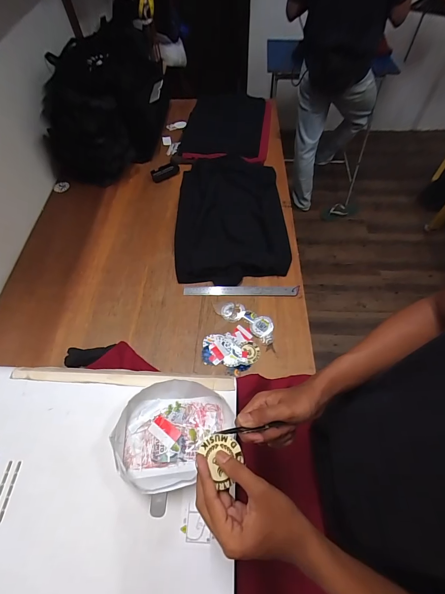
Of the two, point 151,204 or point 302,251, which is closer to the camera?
point 151,204

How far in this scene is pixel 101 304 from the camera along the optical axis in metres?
0.84

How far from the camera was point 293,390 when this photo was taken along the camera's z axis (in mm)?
423

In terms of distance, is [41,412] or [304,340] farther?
[304,340]

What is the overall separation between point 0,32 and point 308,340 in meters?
1.49

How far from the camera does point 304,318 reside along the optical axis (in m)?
0.83

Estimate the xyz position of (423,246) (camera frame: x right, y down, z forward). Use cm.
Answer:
(136.4, -34.6, 201.3)

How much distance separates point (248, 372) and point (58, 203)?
902 millimetres

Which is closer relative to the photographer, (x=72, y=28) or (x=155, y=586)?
(x=155, y=586)

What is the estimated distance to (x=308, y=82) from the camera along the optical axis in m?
1.57

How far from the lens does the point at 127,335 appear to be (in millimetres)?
802

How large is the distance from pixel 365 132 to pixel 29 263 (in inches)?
95.53

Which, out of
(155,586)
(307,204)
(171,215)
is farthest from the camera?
(307,204)

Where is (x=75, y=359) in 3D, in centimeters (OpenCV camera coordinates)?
(-37.1, 15.8, 74.5)

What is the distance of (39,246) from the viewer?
3.212ft

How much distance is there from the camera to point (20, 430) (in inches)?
20.44

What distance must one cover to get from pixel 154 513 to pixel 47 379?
30.9cm

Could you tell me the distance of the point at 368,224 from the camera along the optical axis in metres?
2.13

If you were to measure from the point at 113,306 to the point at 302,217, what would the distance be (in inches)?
67.22

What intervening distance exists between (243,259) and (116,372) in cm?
48.5

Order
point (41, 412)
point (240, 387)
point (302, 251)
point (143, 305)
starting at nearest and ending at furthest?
point (41, 412) < point (240, 387) < point (143, 305) < point (302, 251)

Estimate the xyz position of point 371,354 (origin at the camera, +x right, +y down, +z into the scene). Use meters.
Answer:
(0.221, 0.085, 0.439)

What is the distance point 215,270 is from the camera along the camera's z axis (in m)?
0.88
